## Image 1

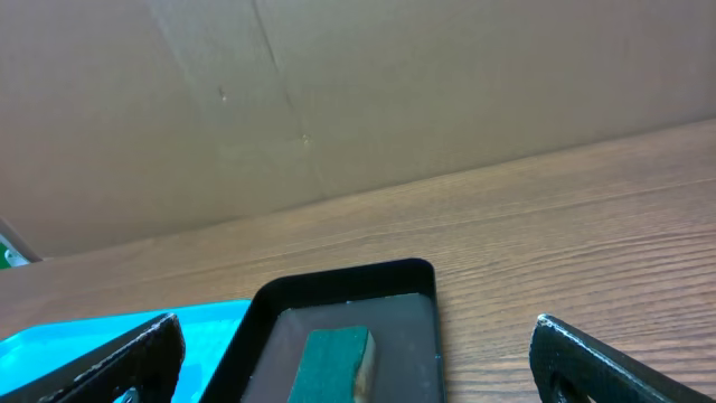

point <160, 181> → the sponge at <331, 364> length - 557 mm
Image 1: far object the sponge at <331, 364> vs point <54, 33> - Point <54, 33>
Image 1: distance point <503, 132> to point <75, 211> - 850 mm
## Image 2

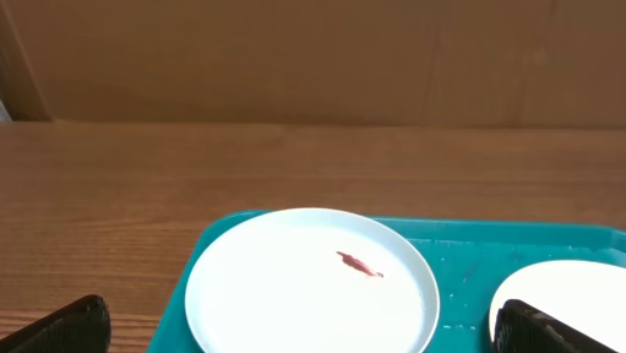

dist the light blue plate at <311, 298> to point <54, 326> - 247 mm
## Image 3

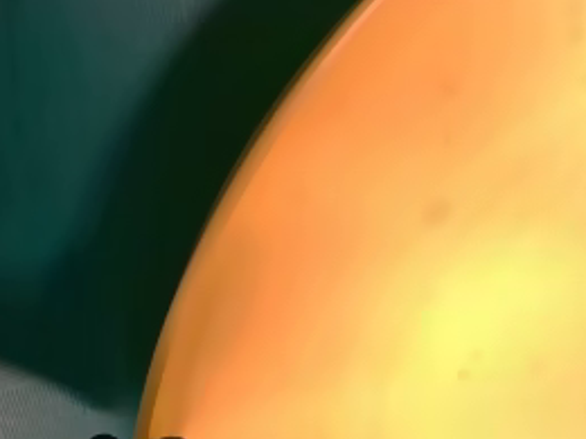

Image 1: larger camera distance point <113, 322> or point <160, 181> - Point <160, 181>
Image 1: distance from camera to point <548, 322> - 88 mm
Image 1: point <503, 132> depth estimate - 581 mm
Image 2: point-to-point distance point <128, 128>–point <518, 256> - 554 mm
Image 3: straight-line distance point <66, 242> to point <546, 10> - 67 mm
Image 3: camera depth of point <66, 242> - 89 mm
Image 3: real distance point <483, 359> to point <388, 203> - 32 mm
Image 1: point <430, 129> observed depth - 589 mm
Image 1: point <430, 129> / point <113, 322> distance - 528 mm
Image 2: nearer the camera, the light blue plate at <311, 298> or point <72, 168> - The light blue plate at <311, 298>
